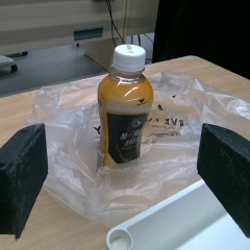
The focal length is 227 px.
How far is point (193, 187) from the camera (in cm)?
19.5
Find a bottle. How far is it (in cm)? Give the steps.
Position in the image: (126, 109)
Endpoints: (98, 106), (151, 106)
Size in the image = 151 - 98 = 53 px
True size ~ 5.4 cm
Distance = focal length * true size / size in the image = 227 * 5.4 / 53 = 23.1 cm
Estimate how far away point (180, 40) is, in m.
1.440
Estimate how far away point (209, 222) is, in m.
0.250
